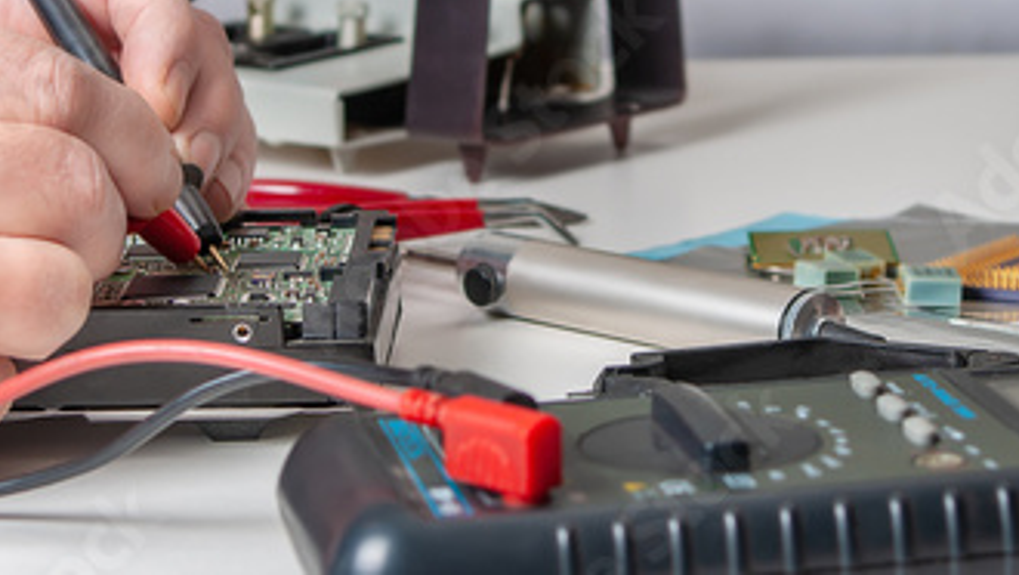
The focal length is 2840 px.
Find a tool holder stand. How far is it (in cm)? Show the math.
Pixel: (470, 69)
Edges: (412, 63), (680, 29)
Apparent size = sqrt((680 - 412)^2 + (63 - 29)^2) = 270 px
Physical size: about 9.4 cm
Depth = focal length * physical size / apparent size = 2840 * 9.4 / 270 = 98.9 cm
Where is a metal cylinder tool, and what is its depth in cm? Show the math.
Pixel: (634, 295)
Edges: (458, 270), (841, 319)
Apparent size = sqrt((841 - 458)^2 + (319 - 270)^2) = 386 px
Physical size: about 10.4 cm
Depth = focal length * physical size / apparent size = 2840 * 10.4 / 386 = 76.5 cm
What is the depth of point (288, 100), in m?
0.986
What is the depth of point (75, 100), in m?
0.662
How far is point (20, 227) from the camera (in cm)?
64.4
